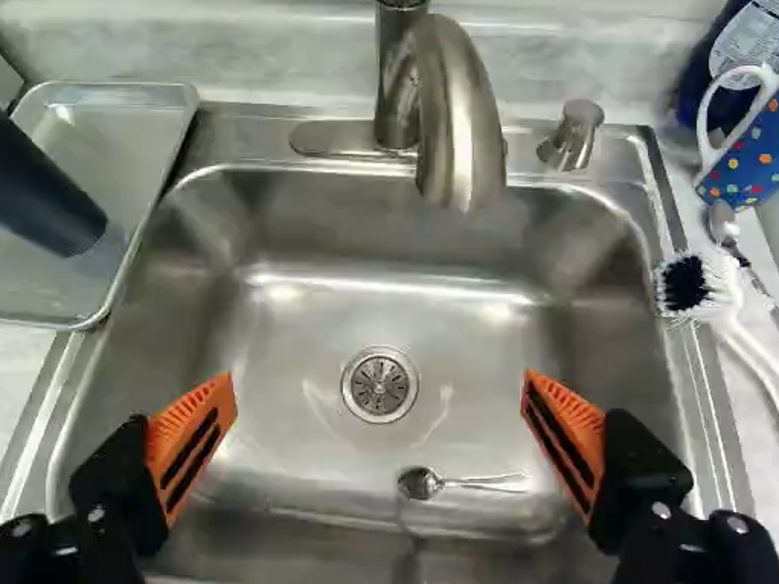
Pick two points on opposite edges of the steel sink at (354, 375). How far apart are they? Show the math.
Actual size ~ 62.2 cm
Endpoints: (43, 375), (718, 375)
Size in the image = 718 - 43 = 675 px
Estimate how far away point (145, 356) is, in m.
0.405
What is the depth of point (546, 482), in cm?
47.2
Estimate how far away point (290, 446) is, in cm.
51.0
